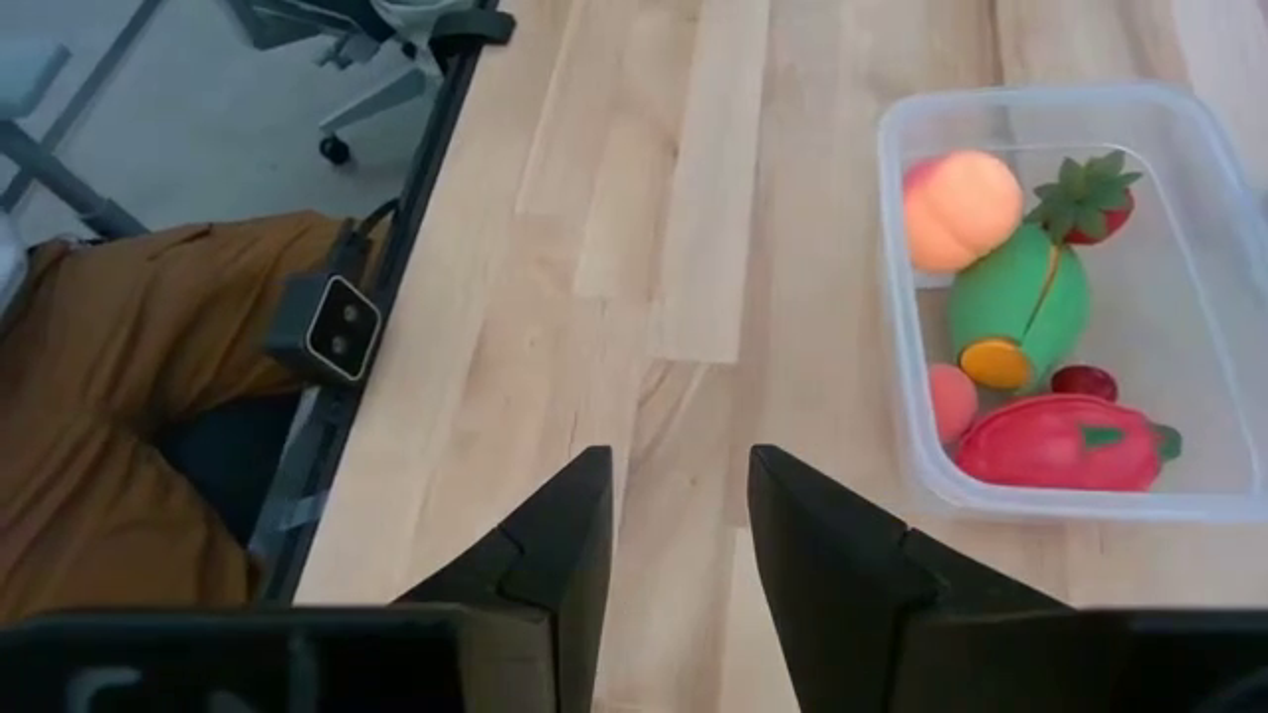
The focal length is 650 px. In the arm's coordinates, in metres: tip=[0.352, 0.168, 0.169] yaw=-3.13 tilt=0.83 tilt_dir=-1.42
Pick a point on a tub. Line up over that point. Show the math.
Tub: pixel (1171, 357)
Where the gripper would land: (726, 597)
Error right in the picture: about 0.177 m
Error up in the picture: about 0.079 m
Picture right, in the arm's axes = (cos(yaw), sin(yaw)) = (cos(-3.13), sin(-3.13)) = (-1.000, -0.012)
Picture up, in the arm's axes = (-sin(yaw), cos(yaw)) = (0.012, -1.000)
Move = error right * picture right + error up * picture up = 0.177 * (-1.000, -0.012) + 0.079 * (0.012, -1.000) = (-0.176, -0.081) m
New position = tip + move = (0.352, 0.168) + (-0.176, -0.081) = (0.176, 0.087) m
Distance to move = sqrt((-0.176)^2 + (-0.081)^2) = 0.194 m
Lined up to begin with (within 0.02 m)? 0.194 >= 0.02, so no
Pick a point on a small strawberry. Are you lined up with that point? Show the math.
Small strawberry: pixel (1094, 195)
Where the gripper would land: (726, 597)
Error right in the picture: about 0.163 m
Error up in the picture: about 0.147 m
Picture right, in the arm's axes = (cos(yaw), sin(yaw)) = (cos(-3.13), sin(-3.13)) = (-1.000, -0.012)
Picture up, in the arm's axes = (-sin(yaw), cos(yaw)) = (0.012, -1.000)
Move = error right * picture right + error up * picture up = 0.163 * (-1.000, -0.012) + 0.147 * (0.012, -1.000) = (-0.161, -0.149) m
New position = tip + move = (0.352, 0.168) + (-0.161, -0.149) = (0.191, 0.019) m
Distance to move = sqrt((-0.161)^2 + (-0.149)^2) = 0.219 m
Lined up (within 0.02 m)? 0.219 >= 0.02, so no
